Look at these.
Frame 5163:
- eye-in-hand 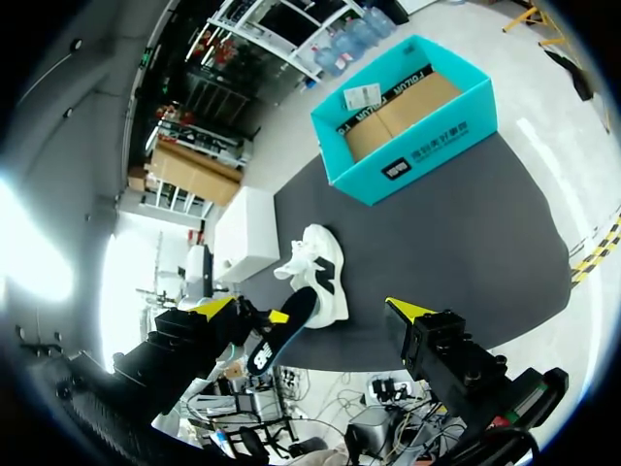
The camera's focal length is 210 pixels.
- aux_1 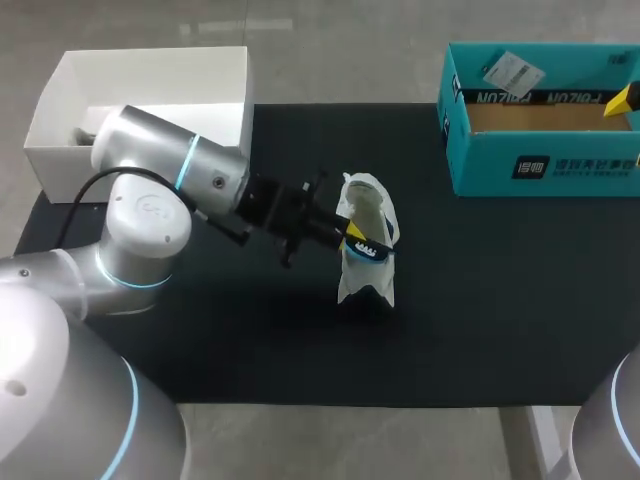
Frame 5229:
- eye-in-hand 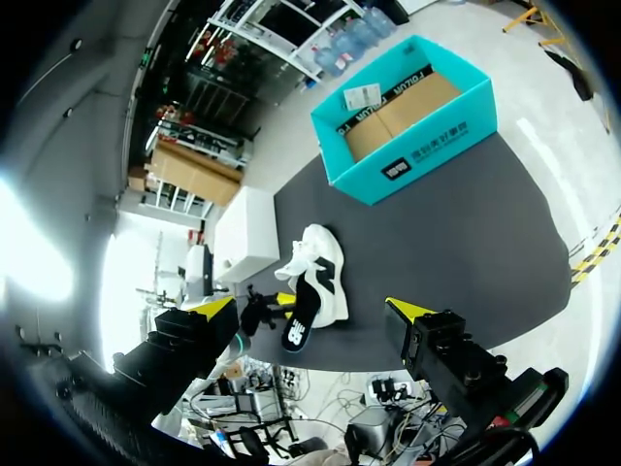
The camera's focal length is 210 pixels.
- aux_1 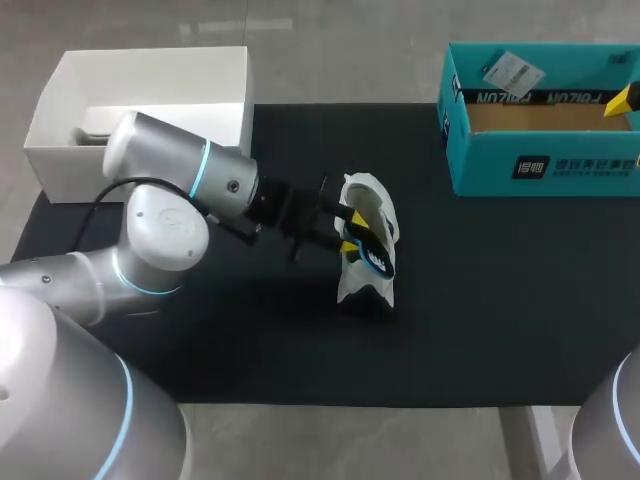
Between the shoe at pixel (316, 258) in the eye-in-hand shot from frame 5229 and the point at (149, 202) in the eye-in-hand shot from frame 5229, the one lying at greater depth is the point at (149, 202) in the eye-in-hand shot from frame 5229.
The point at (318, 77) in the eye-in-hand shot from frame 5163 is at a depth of 235.4 cm.
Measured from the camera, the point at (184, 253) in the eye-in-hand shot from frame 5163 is 424.8 cm away.
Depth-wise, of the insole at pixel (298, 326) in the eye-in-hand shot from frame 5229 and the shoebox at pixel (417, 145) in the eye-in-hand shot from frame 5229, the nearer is the shoebox.
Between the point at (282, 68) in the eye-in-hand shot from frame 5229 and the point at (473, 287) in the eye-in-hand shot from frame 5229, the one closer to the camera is the point at (473, 287) in the eye-in-hand shot from frame 5229.
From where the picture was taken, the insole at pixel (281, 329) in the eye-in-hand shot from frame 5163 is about 40.4 cm away.
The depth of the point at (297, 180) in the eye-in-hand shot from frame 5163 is 78.6 cm.
